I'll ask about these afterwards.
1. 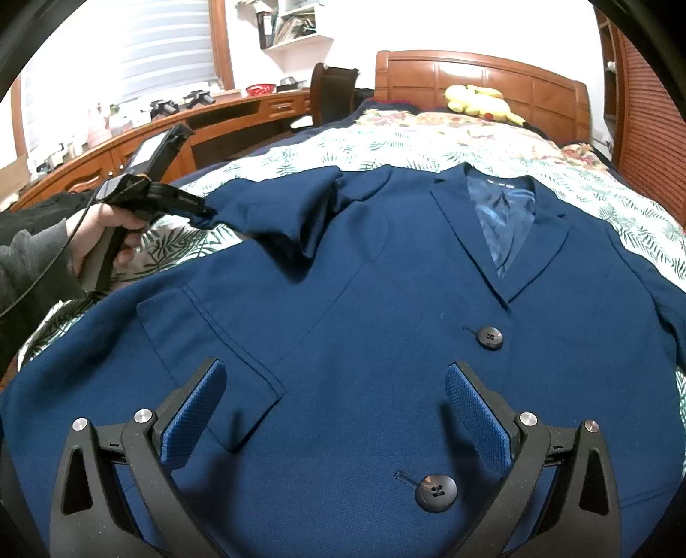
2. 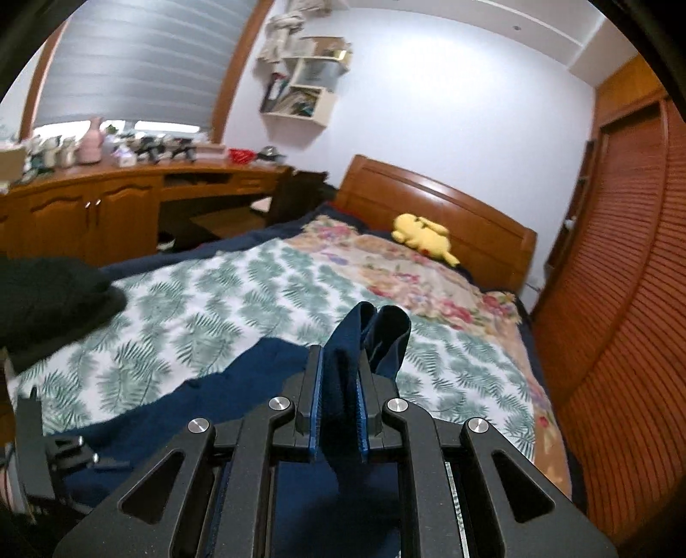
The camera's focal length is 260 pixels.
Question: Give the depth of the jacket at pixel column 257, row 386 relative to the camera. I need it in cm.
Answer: 46.6cm

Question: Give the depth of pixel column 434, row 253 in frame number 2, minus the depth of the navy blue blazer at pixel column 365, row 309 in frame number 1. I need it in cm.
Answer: 134.1cm

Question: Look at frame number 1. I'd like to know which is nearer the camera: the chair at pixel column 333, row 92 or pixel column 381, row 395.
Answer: Pixel column 381, row 395

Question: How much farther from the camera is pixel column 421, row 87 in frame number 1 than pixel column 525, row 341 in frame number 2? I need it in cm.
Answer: 24.6cm

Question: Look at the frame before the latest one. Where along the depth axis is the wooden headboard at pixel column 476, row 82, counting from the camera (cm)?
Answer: 106.8cm

